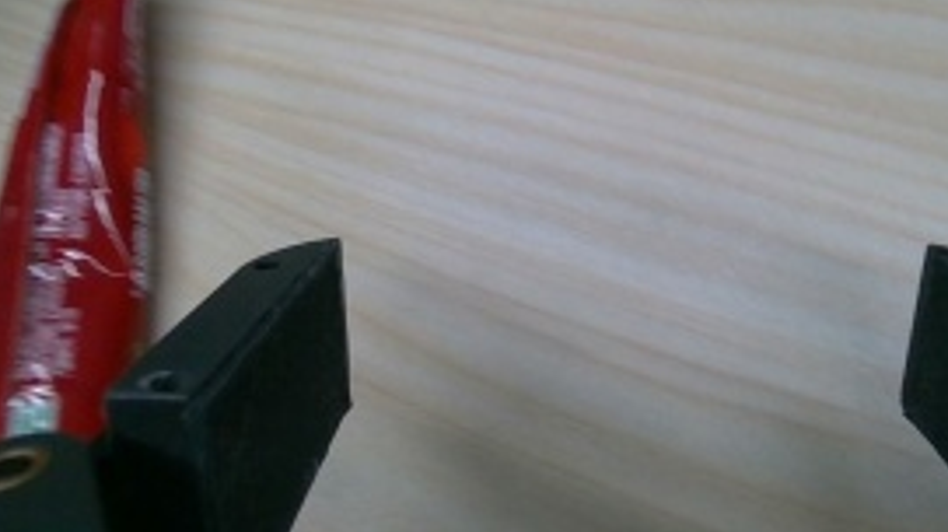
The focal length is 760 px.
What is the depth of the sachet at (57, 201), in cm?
12.8
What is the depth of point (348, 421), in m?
0.12
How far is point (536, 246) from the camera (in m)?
0.13
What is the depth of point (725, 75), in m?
0.15
